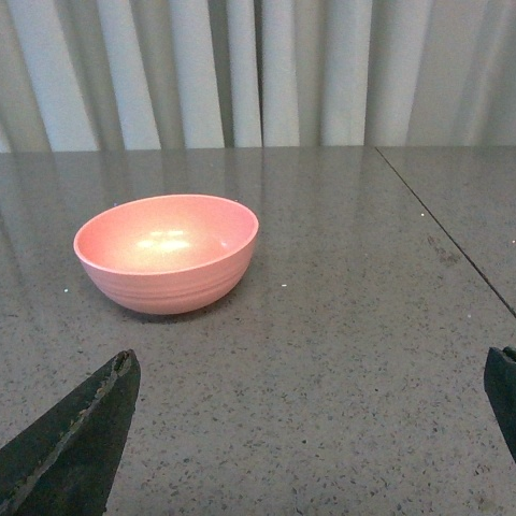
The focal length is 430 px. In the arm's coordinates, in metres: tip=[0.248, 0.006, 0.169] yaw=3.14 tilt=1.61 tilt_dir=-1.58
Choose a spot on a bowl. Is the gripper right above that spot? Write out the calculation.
Bowl: at (165, 253)
Going straight down, the gripper lands: below the picture
Offset right in the picture ≈ -0.101 m
Offset up in the picture ≈ 0.269 m
Picture right, in the arm's axes = (cos(yaw), sin(yaw)) = (cos(3.14), sin(3.14)) = (-1.000, 0.002)
Picture up, in the arm's axes = (-sin(yaw), cos(yaw)) = (-0.002, -1.000)
Move = offset right · picture right + offset up · picture up = -0.101 · (-1.000, 0.002) + 0.269 · (-0.002, -1.000) = (0.100, -0.269) m
New position = tip + move = (0.248, 0.006) + (0.100, -0.269) = (0.348, -0.263) m
Distance to move = √(0.100² + (-0.269)²) = 0.287 m
Lined up (within 0.02 m)? 0.287 ≥ 0.02, so no
